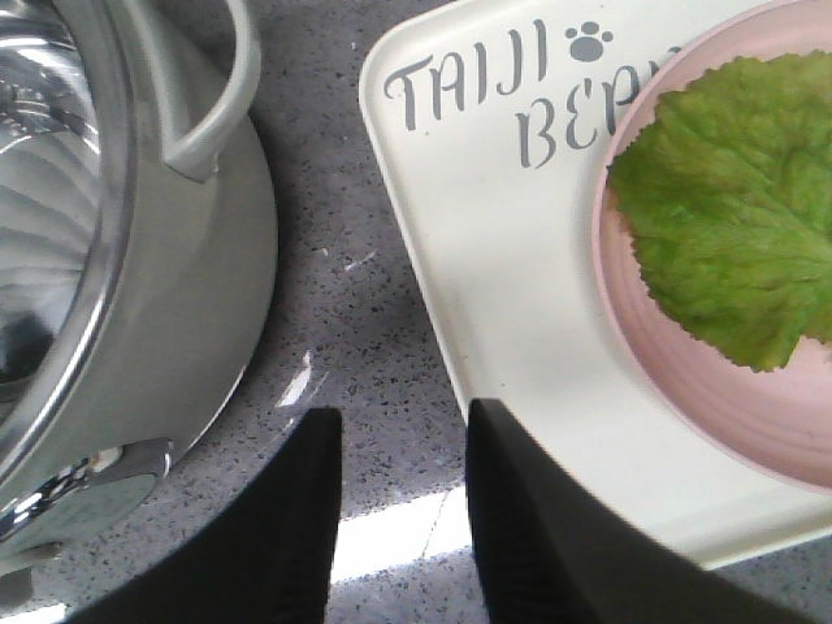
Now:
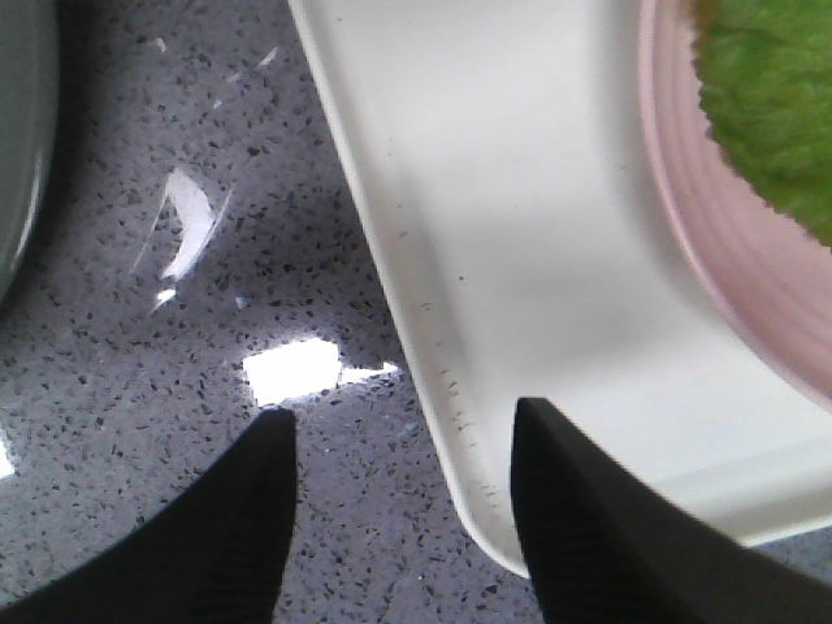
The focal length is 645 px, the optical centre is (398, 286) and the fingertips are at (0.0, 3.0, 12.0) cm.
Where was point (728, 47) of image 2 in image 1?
[650, 246]
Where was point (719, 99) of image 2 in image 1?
[652, 274]
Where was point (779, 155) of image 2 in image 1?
[694, 305]
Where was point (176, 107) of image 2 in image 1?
[330, 285]
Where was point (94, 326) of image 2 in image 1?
[271, 420]
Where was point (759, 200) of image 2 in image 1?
[686, 333]
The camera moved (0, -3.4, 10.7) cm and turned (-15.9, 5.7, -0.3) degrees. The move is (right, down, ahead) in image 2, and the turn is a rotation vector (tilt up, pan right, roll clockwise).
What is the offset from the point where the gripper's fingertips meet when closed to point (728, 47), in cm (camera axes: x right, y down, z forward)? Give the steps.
In image 1: (650, 246)
Lens distortion: small
Without the rotation = (650, 246) rotated by (15.9, -5.7, 0.3) degrees = (591, 64)
Disparity in x = 591 − 728 = -137 px
Pixels from centre = 591 − 398 = 193 px
Depth = (focal length × move right − pixels from centre × move ahead) / disparity = (645 × 0 − 193 × 10.7) / (-137) = (0 − 2065.1) / (-137) = -2065.1 / (-137) = 15.1 cm
Right of the camera = (x − centre x) × depth / focal length = (728 − 398) × 15.1 / 645 = 7.7 cm
Down from the camera = (y − centre y) × depth / focal length = (47 − 286) × 15.1 / 645 = -5.6 cm
From the fingertips = (right, down, depth) − fingertips = (7.7, -5.6, 15.1) − (0.0, 3.0, 12.0) = (7.7, -8.6, 3.1) cm
Between the fingers? no
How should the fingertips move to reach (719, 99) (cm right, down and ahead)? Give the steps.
In image 1: (652, 274)
Lens distortion: small
Without the rotation = (652, 274) rotated by (15.9, -5.7, 0.3) degrees = (590, 94)
Disparity in x = 590 − 719 = -129 px
Pixels from centre = 590 − 398 = 192 px
Depth = (focal length × move right − pixels from centre × move ahead) / disparity = (645 × 0 − 192 × 10.7) / (-129) = (0 − 2054.4) / (-129) = -2054.4 / (-129) = 15.9 cm
Right of the camera = (x − centre x) × depth / focal length = (719 − 398) × 15.9 / 645 = 7.9 cm
Down from the camera = (y − centre y) × depth / focal length = (99 − 286) × 15.9 / 645 = -4.6 cm
From the fingertips = (right, down, depth) − fingertips = (7.9, -4.6, 15.9) − (0.0, 3.0, 12.0) = (7.9, -7.6, 3.9) cm
Between the fingers? no
